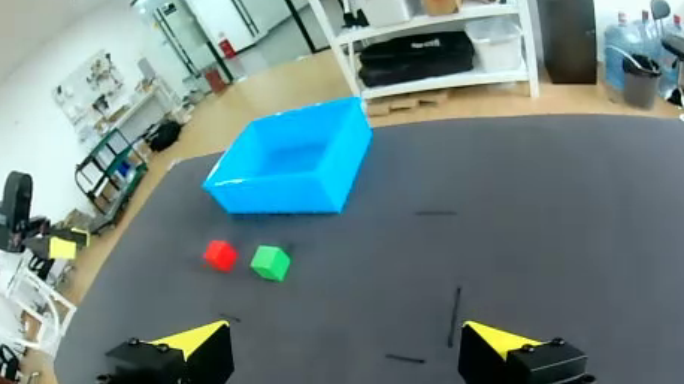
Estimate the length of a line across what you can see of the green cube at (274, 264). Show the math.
True size ≈ 4.6 cm
Edge pixels: (254, 254), (288, 271)
Size in pixels = √((288 - 254)² + (271 - 254)²) = 38 px
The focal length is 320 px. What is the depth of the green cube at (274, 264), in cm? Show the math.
Depth = focal length · true size / size in pixels = 320 · 4.6 / 38 = 38.7 cm
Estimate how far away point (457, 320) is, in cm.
25.9
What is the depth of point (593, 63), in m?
1.296
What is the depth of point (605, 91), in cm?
131.7
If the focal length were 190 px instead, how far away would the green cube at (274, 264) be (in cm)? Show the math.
Depth = focal length · true size / size in pixels = 190 · 4.6 / 38 = 23.0 cm
